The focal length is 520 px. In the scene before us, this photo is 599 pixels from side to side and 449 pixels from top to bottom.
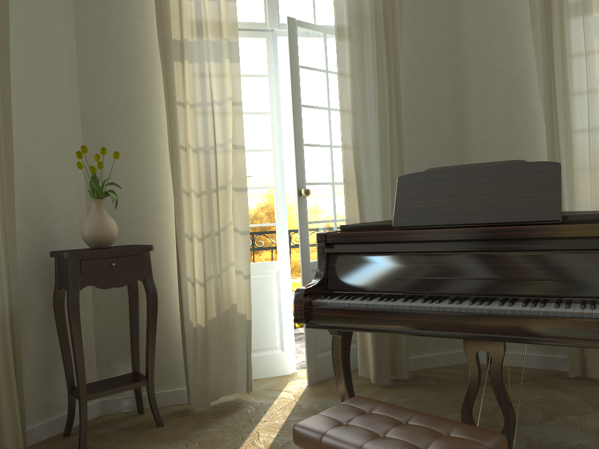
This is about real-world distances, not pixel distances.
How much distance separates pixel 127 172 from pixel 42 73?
78 centimetres

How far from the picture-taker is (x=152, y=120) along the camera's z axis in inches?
139

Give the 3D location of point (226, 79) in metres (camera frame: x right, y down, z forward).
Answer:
(-0.50, -1.00, 3.55)

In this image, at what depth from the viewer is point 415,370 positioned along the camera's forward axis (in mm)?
3999

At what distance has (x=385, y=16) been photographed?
3788 millimetres

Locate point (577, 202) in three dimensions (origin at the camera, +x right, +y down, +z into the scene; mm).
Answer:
(1933, -152, 3606)

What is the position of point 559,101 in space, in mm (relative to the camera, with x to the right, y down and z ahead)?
(1813, -859, 3618)

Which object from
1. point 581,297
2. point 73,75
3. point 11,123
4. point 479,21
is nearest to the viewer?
point 581,297

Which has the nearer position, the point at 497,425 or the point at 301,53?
the point at 497,425

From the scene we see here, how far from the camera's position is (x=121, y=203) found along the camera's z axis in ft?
11.4

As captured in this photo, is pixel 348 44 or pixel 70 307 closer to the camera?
pixel 70 307

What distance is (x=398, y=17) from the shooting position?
12.4 ft

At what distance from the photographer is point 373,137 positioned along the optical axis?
3.76 metres

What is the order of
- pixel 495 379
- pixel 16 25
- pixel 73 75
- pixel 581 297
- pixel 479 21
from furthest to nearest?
pixel 479 21
pixel 73 75
pixel 16 25
pixel 495 379
pixel 581 297

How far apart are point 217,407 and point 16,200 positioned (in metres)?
1.80

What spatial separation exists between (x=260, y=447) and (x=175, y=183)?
67.4 inches

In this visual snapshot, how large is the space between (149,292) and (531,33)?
10.7ft

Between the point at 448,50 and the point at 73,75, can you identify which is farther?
the point at 448,50

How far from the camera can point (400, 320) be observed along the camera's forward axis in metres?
2.17

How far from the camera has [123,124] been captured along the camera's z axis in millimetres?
3482

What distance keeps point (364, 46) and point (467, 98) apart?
96cm

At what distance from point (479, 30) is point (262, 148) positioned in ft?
6.25

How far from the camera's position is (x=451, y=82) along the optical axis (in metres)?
4.11
